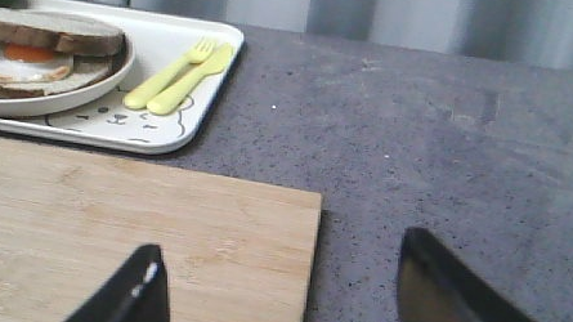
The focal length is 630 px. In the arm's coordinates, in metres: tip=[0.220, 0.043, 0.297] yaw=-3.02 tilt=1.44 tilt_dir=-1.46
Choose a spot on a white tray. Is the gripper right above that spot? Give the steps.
White tray: pixel (103, 124)
Spot straight below the gripper: below the image
Error right in the image ≈ -0.136 m
Error up in the image ≈ 0.367 m
Image right, in the arm's axes = (cos(yaw), sin(yaw)) = (cos(-3.02), sin(-3.02)) = (-0.993, -0.121)
Image up, in the arm's axes = (-sin(yaw), cos(yaw)) = (0.121, -0.993)
Move = error right × image right + error up × image up = -0.136 × (-0.993, -0.121) + 0.367 × (0.121, -0.993) = (0.179, -0.348) m
New position = tip + move = (0.220, 0.043) + (0.179, -0.348) = (0.399, -0.305) m
Distance to move = √(0.179² + (-0.348)²) = 0.391 m
Lined up (within 0.02 m)? 0.391 ≥ 0.02, so no
